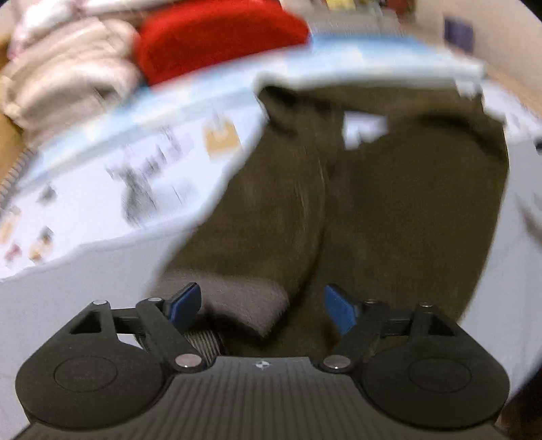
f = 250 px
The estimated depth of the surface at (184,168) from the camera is seventeen inches.
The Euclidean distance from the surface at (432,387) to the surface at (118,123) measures thirty-three inches.
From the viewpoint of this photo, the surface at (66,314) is eleven inches away.
